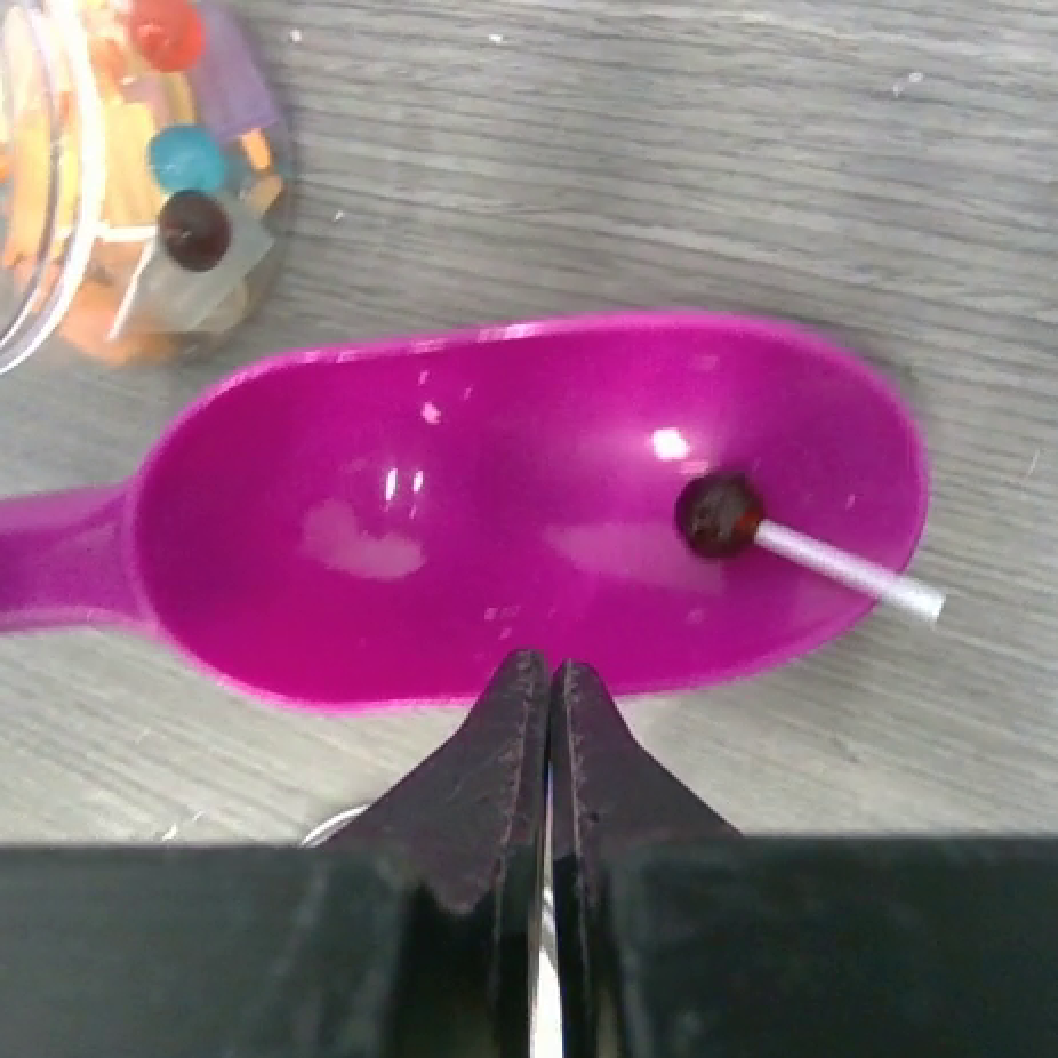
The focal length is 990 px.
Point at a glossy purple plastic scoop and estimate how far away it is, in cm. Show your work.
Location: (389, 519)
Opposite edges: (260, 365), (277, 698)
Apparent size = sqrt((277 - 260)**2 + (698 - 365)**2) = 333 px
Real size ~ 5.3 cm
Distance = focal length * real size / apparent size = 990 * 5.3 / 333 = 15.8 cm
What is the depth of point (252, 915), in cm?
3.2
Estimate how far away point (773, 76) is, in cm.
16.0
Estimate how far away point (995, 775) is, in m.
0.167
